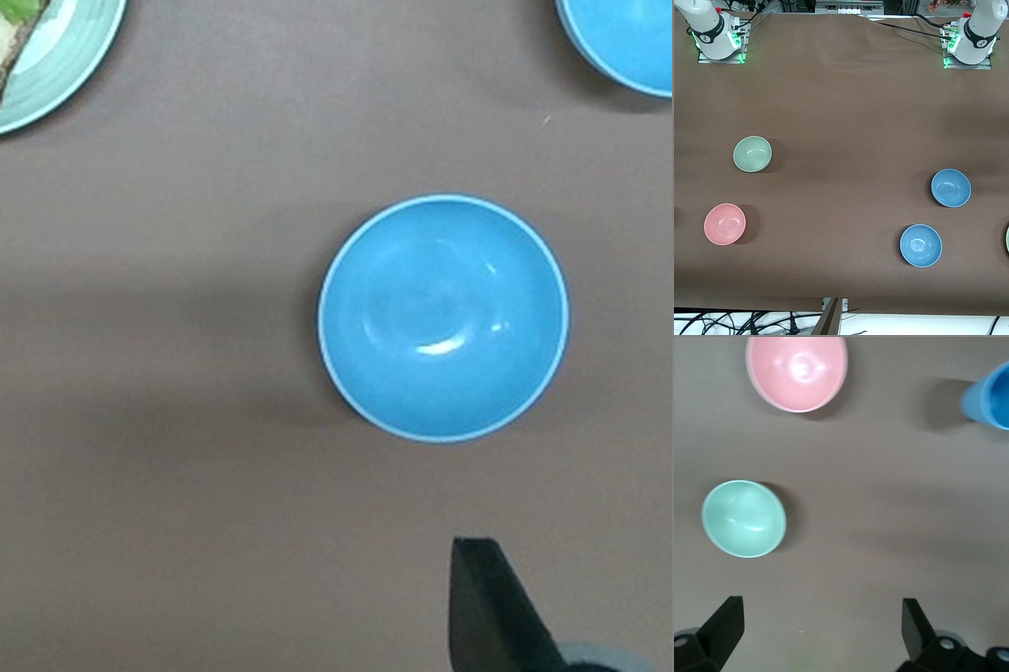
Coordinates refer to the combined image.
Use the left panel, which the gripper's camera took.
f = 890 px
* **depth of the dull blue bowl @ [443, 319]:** 52 centimeters.
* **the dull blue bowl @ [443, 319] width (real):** 14 centimeters.
